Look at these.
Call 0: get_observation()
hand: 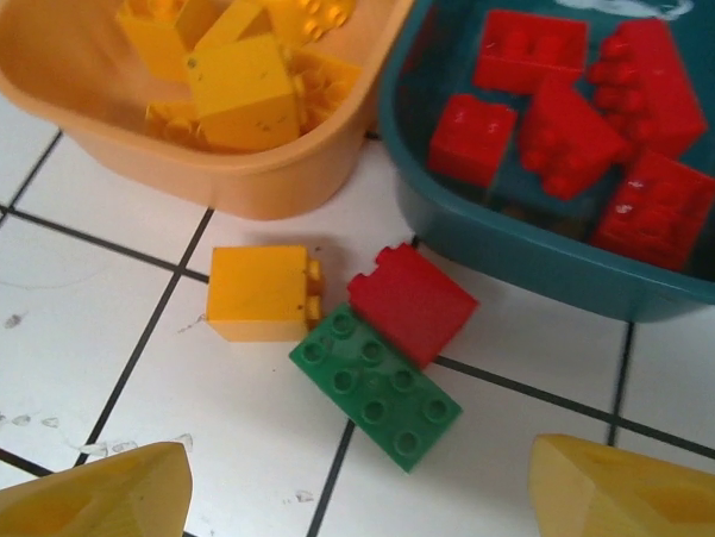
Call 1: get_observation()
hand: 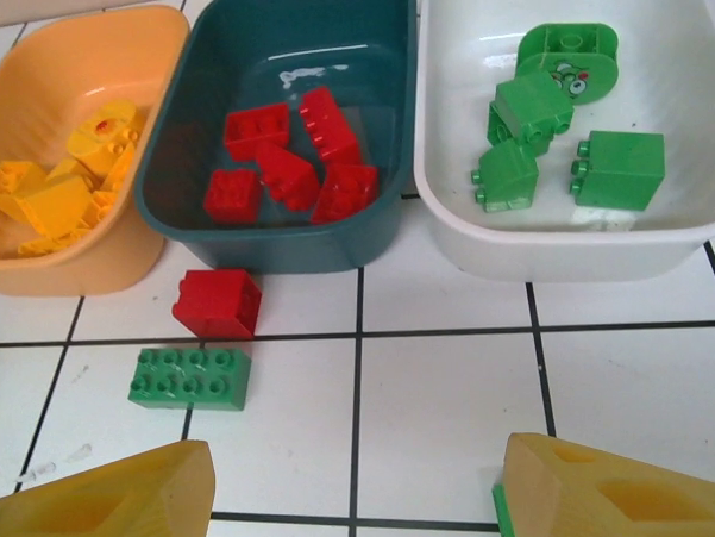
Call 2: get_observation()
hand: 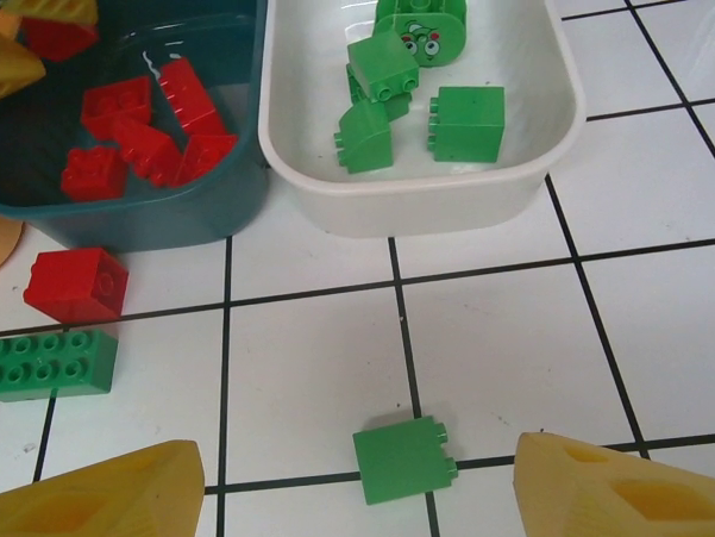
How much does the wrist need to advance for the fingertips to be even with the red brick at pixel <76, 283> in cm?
About 16 cm

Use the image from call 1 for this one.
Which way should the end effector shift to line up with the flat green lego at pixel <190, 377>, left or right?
Left

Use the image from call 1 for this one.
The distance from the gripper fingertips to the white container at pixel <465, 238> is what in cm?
About 16 cm

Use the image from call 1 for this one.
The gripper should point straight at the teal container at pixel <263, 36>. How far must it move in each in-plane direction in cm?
7 cm to the left and 9 cm up

